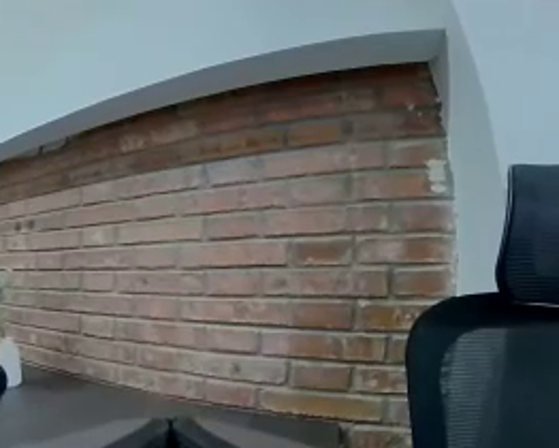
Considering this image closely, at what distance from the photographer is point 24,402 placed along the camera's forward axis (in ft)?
1.57

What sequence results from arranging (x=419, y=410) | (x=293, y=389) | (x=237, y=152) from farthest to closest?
(x=237, y=152) > (x=293, y=389) > (x=419, y=410)

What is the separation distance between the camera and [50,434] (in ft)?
1.28

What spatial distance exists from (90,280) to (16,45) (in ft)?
2.57

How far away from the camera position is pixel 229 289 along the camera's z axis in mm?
643

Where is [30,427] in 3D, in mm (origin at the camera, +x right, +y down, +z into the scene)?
(-430, 377, 394)

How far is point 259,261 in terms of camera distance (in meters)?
0.64

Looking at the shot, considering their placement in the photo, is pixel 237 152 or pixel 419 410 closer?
pixel 419 410

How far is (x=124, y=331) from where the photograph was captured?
26.45 inches

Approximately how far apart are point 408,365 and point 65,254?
2.702 feet

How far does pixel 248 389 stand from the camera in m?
0.61

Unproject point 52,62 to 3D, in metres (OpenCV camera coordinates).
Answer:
(-0.555, -0.446, 0.656)

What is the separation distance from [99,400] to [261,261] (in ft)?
1.55

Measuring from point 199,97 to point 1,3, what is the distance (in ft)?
3.17

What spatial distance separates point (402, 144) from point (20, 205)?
104.8cm

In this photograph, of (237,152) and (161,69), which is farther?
(237,152)

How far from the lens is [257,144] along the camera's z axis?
2.202ft

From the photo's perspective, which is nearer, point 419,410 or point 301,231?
point 419,410

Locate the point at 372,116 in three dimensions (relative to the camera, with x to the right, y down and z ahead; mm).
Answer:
(184, -206, 637)

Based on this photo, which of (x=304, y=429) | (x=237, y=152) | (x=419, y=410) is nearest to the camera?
(x=419, y=410)

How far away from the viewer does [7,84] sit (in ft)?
2.27

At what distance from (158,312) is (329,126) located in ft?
1.75

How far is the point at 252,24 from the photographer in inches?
21.79
